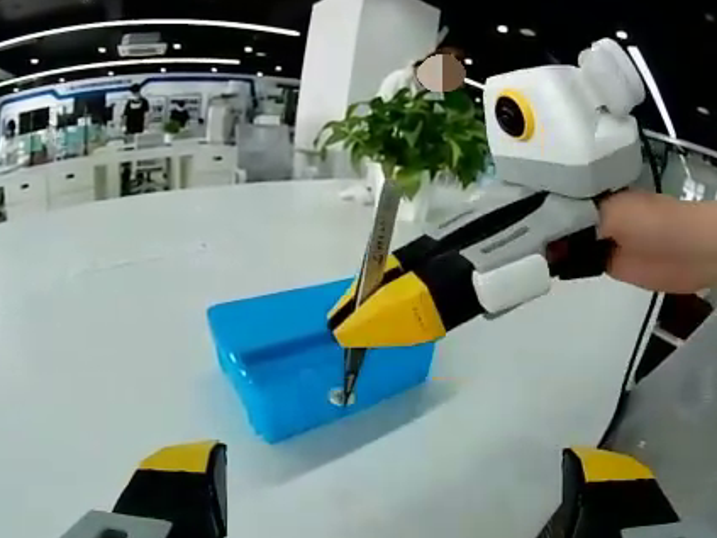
Tell which is farther away: the spot at 672,420 or the spot at 209,84. Answer in a sentence.
The spot at 209,84 is farther.
Please tell me the depth of the spot at 133,126 as seen from the camera. Tell me briefly.
378.2 centimetres or so.
What's the depth to the spot at 582,296? Answer in a sentence.
I'd say 50.5 centimetres.
Is the spot at 366,146 or the spot at 348,377 the nearer one? Answer in a sentence.
Pretty sure it's the spot at 348,377.
So how far away from us is the spot at 577,477 in this picture? Tell me briefly.
Around 7.4 centimetres.
What's the spatial distance between the spot at 366,146 and the spot at 133,126? Tell me briefly.
Roughly 459.6 centimetres.
Based on this photo, what's the distance between the spot at 577,477 and the spot at 672,420? Tell me briefly.
Around 22.8 centimetres, point to point.
